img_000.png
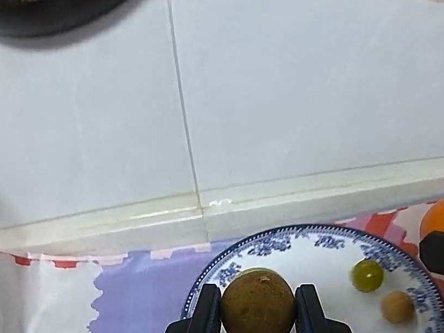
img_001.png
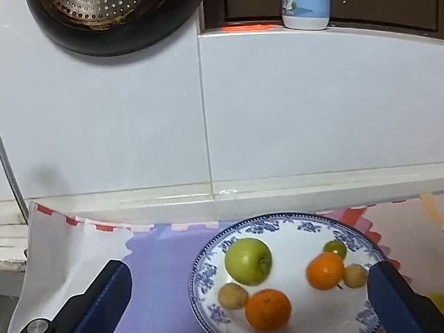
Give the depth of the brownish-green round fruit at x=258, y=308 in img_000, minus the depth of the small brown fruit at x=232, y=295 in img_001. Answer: -0.170 m
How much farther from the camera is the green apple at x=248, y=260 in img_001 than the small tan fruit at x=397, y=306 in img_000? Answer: 0.059 m
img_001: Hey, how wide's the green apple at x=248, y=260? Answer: 0.050 m
